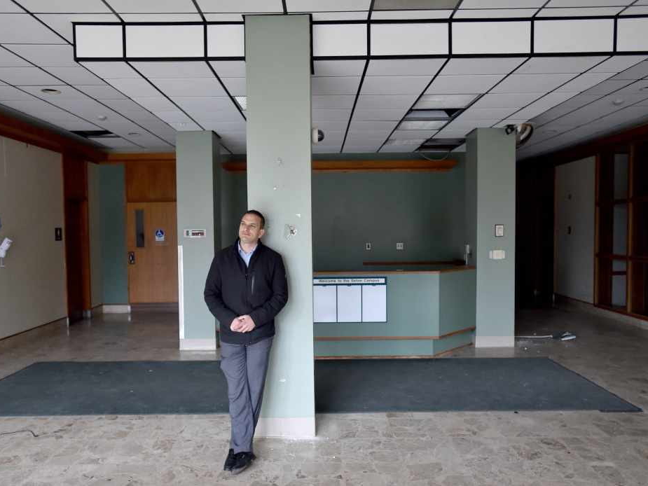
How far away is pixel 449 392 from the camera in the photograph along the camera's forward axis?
13.6ft

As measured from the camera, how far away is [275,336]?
10.5ft

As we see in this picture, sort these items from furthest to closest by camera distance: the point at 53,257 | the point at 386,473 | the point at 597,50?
the point at 53,257, the point at 597,50, the point at 386,473

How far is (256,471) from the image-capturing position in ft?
9.20

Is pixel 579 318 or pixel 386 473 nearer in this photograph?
pixel 386 473

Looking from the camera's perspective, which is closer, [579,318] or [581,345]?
[581,345]

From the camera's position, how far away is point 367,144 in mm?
7101

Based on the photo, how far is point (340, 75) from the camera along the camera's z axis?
3804 millimetres

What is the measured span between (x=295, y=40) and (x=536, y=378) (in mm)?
4171

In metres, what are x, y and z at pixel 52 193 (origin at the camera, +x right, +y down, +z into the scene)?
(-4.52, -0.82, 6.86)

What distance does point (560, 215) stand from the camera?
9.13m

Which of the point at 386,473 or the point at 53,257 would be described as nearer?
the point at 386,473

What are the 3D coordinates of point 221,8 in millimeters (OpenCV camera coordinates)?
(-764, -1747, 3081)

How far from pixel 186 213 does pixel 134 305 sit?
11.6 ft

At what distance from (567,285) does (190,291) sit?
7696 mm

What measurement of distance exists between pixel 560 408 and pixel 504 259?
254 cm

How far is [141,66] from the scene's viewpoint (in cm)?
347

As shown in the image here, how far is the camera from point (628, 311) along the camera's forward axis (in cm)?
706

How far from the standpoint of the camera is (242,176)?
315 inches

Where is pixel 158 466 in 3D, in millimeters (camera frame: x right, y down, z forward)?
(-1156, 1564, 2882)

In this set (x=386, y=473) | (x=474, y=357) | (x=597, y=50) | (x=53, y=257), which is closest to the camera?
(x=386, y=473)

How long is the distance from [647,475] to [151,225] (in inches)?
317

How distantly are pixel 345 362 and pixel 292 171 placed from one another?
2.89 m
